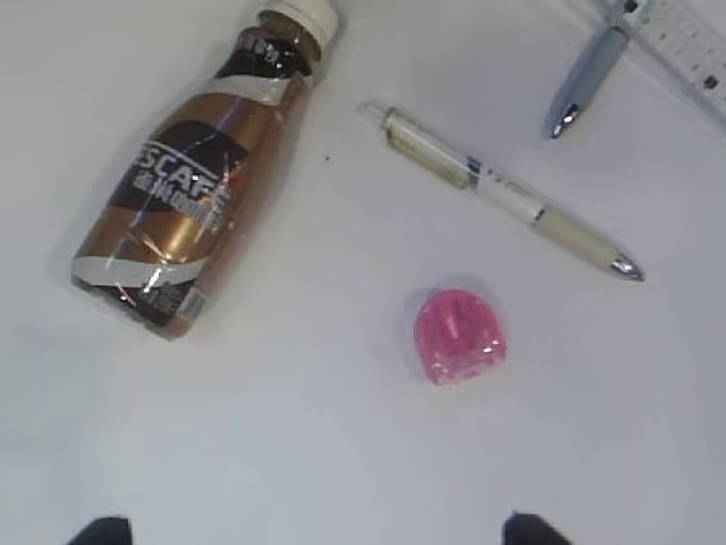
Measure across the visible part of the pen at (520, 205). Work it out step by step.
Real size ≈ 15.1 cm
Opposite edges: (361, 108), (640, 279)
Size in the image = √((640 - 361)² + (279 - 108)²) = 327 px
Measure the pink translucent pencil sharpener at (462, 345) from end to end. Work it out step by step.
Real size ≈ 4.1 cm
Opposite edges: (444, 291), (473, 377)
Size in the image = √((473 - 444)² + (377 - 291)²) = 91 px
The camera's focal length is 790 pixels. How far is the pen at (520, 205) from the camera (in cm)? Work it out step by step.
Depth = focal length · real size / size in the image = 790 · 15.1 / 327 = 36.5 cm
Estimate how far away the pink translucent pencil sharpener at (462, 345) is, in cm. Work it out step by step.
Depth = focal length · real size / size in the image = 790 · 4.1 / 91 = 35.6 cm
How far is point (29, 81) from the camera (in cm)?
39.5
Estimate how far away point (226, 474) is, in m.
0.380
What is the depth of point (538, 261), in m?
0.371
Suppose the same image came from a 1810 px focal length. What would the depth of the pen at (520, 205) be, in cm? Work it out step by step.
Depth = focal length · real size / size in the image = 1810 · 15.1 / 327 = 83.6 cm
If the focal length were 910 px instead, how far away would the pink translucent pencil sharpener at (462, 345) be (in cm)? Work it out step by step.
Depth = focal length · real size / size in the image = 910 · 4.1 / 91 = 41.0 cm
